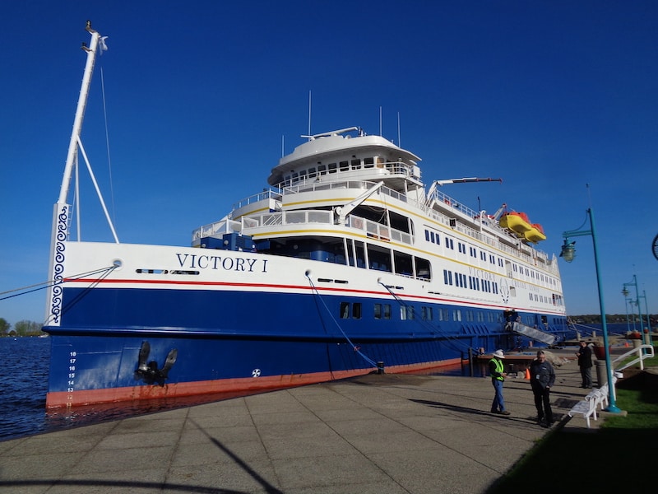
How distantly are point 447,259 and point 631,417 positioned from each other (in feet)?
49.9

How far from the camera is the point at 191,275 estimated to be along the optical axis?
1270 centimetres

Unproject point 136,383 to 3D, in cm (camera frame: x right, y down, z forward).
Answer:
(-512, 362, 1192)

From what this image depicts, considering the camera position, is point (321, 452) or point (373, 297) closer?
point (321, 452)

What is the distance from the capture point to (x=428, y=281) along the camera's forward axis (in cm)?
2103

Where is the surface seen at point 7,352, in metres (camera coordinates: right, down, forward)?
(-38.42, 12.64, 53.69)

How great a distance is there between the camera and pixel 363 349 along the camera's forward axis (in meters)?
16.4

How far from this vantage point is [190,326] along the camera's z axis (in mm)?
12523

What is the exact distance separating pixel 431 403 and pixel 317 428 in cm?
351

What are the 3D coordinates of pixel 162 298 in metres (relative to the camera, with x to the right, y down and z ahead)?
(-4.57, 1.41, 12.30)

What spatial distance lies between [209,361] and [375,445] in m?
7.28

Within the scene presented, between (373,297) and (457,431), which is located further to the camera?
(373,297)

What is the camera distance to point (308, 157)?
22.5 metres

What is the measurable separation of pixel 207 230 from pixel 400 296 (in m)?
8.15

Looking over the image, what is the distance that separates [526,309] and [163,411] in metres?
31.6

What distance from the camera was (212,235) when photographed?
16906 mm

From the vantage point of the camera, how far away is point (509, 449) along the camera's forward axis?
652cm

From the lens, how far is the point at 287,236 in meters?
16.2

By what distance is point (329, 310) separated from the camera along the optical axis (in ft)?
49.5

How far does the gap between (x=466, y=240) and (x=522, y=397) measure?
15.9m

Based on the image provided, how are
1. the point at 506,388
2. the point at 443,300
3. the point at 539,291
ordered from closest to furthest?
the point at 506,388
the point at 443,300
the point at 539,291

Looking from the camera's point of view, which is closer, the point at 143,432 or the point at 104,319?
the point at 143,432

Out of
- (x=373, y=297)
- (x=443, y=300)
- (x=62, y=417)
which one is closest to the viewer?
(x=62, y=417)
